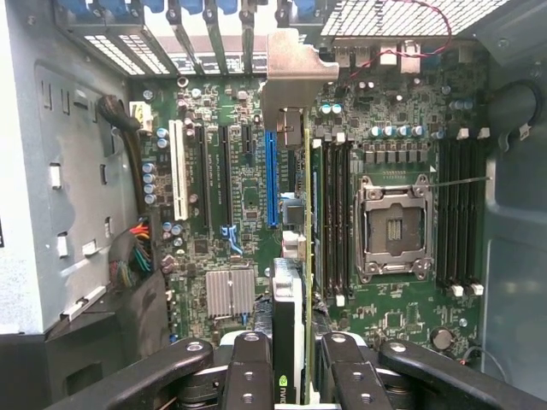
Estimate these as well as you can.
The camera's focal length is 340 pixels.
Find out if the processor socket at (391, 224) is farther than 200 mm from the camera
Answer yes or no. yes
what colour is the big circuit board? green
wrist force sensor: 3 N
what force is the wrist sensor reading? the wrist force sensor reads 3 N.
Range to the gpu at (289, 299)? In mm, please. 123 mm
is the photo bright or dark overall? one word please bright
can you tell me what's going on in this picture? a gripper is holding a card upright inside an open computer case, above the main circuit board.
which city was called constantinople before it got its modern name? istanbul was formerly called constantinople.
